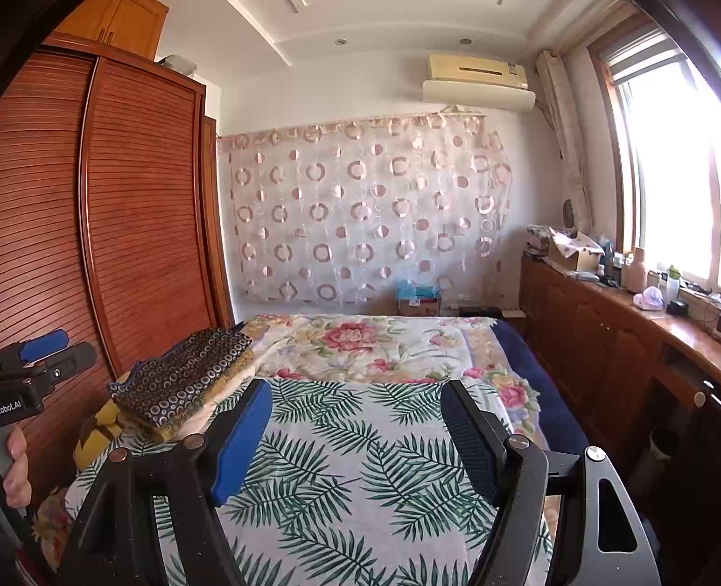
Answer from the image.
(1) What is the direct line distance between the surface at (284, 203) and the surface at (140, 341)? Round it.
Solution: 1.6 metres.
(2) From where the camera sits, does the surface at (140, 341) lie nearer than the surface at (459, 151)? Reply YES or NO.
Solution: YES.
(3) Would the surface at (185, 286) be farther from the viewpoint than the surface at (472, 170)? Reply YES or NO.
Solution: NO.
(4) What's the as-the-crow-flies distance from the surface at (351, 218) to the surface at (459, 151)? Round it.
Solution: 1.0 metres.
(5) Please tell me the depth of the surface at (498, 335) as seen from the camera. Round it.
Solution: 1.3 metres.
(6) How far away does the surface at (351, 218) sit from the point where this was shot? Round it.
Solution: 2.2 metres.
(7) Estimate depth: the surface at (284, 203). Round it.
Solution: 2.2 metres.
